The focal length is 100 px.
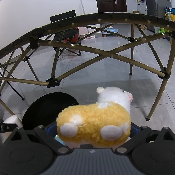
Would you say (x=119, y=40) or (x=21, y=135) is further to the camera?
(x=119, y=40)

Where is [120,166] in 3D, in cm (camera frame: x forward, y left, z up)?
(3.7, -1.6, -4.0)

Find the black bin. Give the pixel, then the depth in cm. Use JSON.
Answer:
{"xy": [44, 109], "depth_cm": 36.5}

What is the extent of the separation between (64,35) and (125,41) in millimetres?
912

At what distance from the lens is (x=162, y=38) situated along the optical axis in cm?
157.8

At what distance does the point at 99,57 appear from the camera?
267 mm

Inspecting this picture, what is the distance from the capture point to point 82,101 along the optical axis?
65.2 cm

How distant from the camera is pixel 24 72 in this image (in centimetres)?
122.8

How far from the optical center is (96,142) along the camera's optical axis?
8.4cm

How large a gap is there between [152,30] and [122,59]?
9.310 feet

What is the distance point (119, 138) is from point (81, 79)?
750mm

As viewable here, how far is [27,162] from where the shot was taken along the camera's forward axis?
0.035m

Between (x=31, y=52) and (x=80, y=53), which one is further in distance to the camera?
(x=80, y=53)

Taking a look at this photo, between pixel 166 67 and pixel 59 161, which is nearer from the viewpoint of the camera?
pixel 59 161

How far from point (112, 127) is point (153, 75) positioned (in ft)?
2.777

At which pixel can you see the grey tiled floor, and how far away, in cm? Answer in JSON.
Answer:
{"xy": [143, 93], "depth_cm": 60.5}

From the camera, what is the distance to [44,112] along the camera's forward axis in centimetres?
37.3

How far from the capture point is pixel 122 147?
0.056 m

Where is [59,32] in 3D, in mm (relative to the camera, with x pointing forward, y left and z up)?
(1222, 406, 780)

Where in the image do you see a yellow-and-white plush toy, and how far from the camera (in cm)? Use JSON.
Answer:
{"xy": [95, 121], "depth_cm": 8.8}
